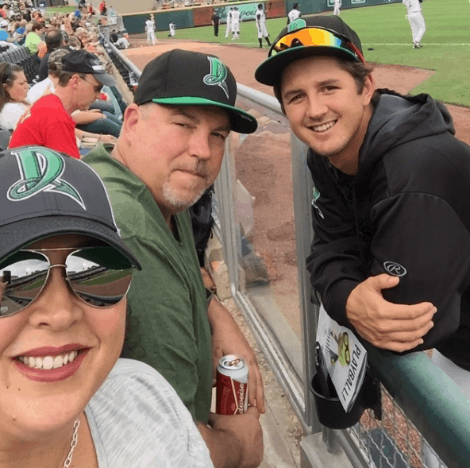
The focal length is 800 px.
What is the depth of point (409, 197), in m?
1.360
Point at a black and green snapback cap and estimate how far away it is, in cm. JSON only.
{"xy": [193, 85], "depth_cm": 161.8}
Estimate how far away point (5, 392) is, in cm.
106.4
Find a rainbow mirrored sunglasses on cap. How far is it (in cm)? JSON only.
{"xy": [316, 41], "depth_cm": 153.8}
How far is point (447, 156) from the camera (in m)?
1.397
